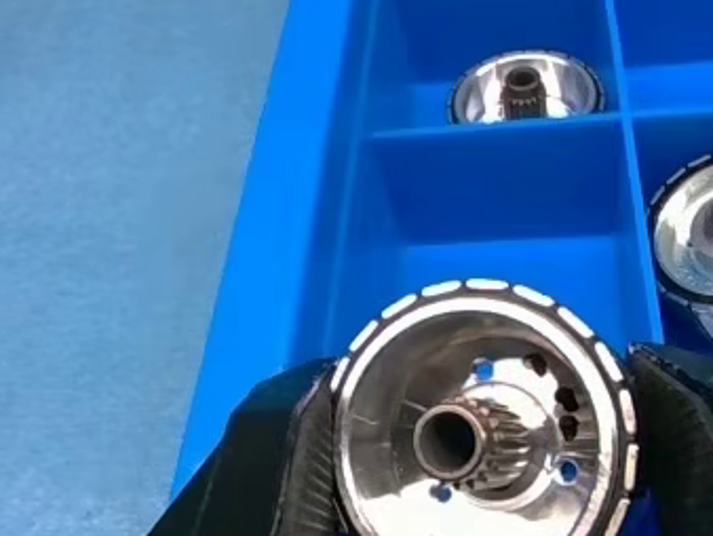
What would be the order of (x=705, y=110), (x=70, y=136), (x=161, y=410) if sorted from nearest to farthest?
(x=705, y=110) < (x=161, y=410) < (x=70, y=136)

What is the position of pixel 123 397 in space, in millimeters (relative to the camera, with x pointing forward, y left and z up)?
(192, 53, -30)

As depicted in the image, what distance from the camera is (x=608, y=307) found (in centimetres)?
16.7

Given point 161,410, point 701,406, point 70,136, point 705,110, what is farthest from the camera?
point 70,136

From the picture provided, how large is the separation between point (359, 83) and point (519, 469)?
9.3 centimetres

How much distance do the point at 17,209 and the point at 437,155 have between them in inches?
5.21

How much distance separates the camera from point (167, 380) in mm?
193

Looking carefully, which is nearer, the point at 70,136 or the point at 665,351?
the point at 665,351

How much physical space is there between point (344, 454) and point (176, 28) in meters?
0.214

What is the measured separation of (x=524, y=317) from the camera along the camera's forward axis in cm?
10.0

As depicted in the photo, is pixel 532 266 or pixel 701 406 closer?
pixel 701 406

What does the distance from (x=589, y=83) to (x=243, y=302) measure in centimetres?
10.0

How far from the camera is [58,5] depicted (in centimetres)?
29.8

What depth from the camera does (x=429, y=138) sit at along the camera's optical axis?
0.161 m

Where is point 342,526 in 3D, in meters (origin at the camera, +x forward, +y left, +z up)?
(0.098, 0.001, -0.031)

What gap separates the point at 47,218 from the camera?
0.233m

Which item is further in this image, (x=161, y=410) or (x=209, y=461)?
(x=161, y=410)

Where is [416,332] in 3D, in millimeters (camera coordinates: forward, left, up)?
(104, -8, -8)

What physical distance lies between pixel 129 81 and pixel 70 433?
0.402 feet

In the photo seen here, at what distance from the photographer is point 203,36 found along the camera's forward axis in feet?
0.896

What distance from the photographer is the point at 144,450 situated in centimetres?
18.3

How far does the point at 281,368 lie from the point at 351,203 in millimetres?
49

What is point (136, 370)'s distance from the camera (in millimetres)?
196
